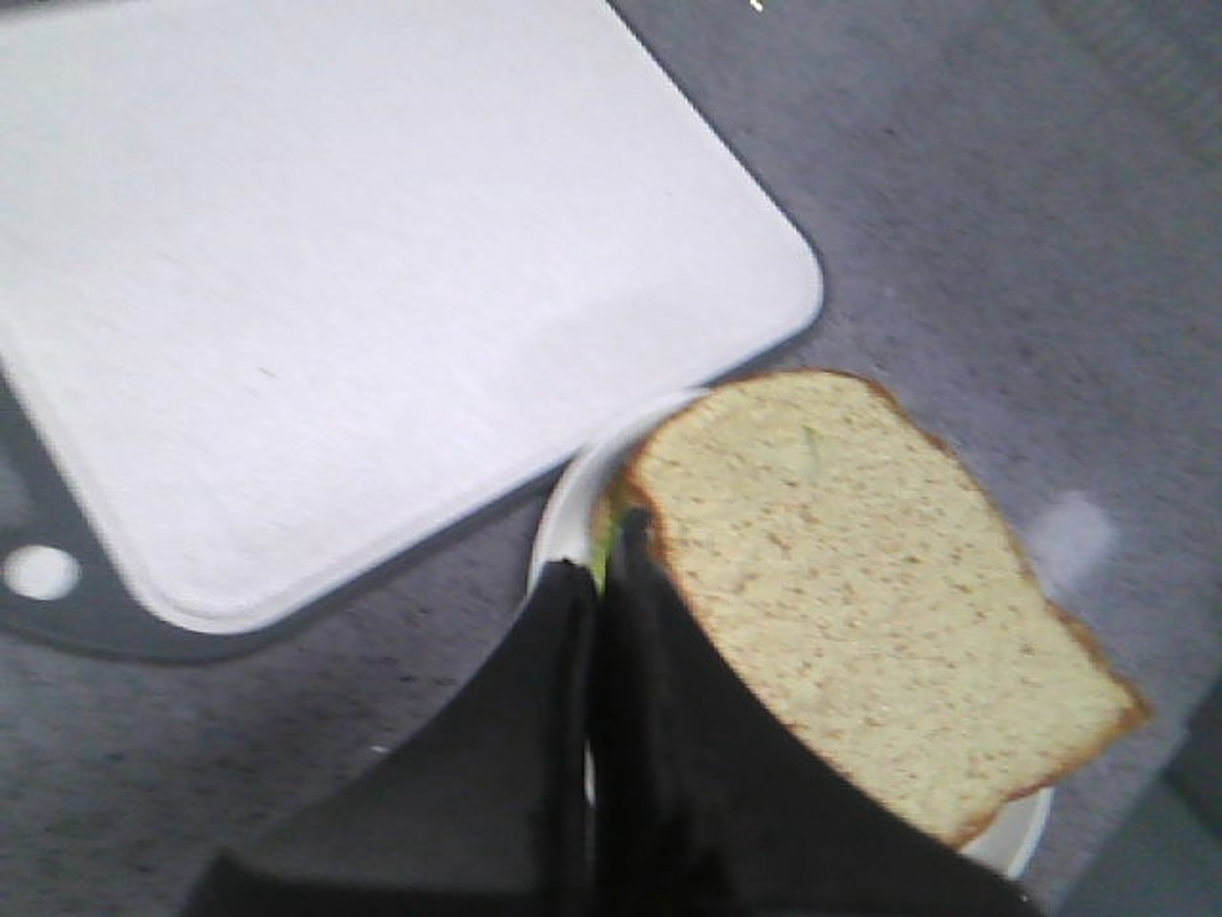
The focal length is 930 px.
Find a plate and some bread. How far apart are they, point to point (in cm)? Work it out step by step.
Plate: at (1003, 849), depth ≈ 30.1 cm
Bread: at (846, 564), depth ≈ 27.5 cm
Gap across the image ≈ 11.0 cm
Depth gap = 30.1 - 27.5 = 2.6 cm
Total distance = √(gap across the image² + depth gap²) = √(11.0² + 2.6²) = 11.3 cm
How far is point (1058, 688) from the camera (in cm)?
26.9
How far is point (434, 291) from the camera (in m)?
0.349
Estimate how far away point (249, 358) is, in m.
0.314
